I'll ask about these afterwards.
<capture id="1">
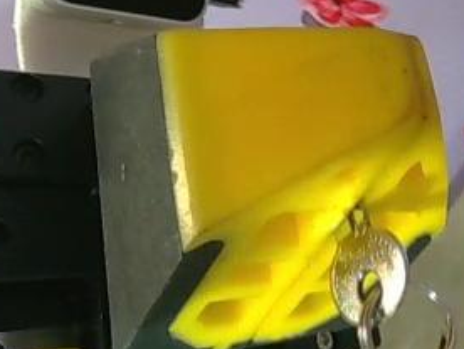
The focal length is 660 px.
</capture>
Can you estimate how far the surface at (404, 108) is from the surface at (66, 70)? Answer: 4.4 inches.
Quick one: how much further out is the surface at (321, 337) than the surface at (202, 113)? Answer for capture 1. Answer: 2.5 inches.
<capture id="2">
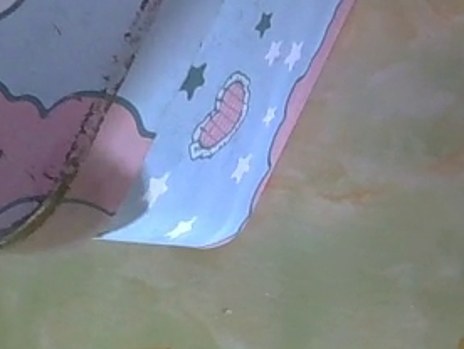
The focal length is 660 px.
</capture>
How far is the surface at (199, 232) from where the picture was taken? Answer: 5.4 inches.
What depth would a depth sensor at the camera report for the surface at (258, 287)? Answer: 6.0 inches.
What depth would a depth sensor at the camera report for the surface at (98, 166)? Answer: 3.5 inches.
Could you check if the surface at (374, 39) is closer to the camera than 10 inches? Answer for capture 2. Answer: Yes.
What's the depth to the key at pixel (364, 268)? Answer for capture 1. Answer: 3.9 inches.
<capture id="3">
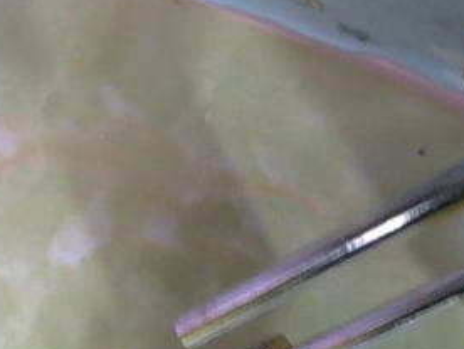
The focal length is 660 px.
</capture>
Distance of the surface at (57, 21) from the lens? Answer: 4.9 inches.
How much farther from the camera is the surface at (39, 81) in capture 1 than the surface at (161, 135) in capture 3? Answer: 1.1 inches.
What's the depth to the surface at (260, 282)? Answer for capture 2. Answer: 6.0 inches.
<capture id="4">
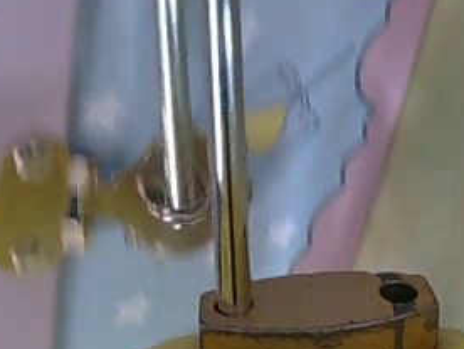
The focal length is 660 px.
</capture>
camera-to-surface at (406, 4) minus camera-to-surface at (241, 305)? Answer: 0.9 inches.
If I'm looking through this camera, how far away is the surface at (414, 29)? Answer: 4.3 inches.
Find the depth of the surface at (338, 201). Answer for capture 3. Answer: 4.2 inches.
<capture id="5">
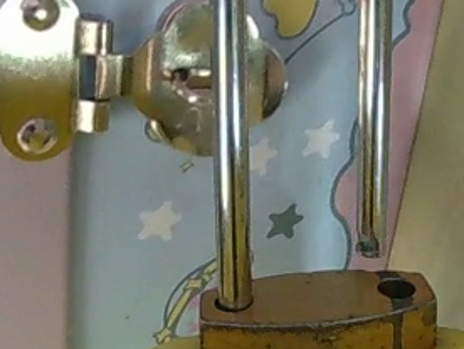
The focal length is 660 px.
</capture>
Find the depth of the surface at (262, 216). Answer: 4.3 inches.
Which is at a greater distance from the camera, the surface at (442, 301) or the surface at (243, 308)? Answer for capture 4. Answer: The surface at (442, 301).
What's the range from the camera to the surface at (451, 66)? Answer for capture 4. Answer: 4.1 inches.
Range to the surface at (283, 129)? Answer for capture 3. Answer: 4.4 inches.
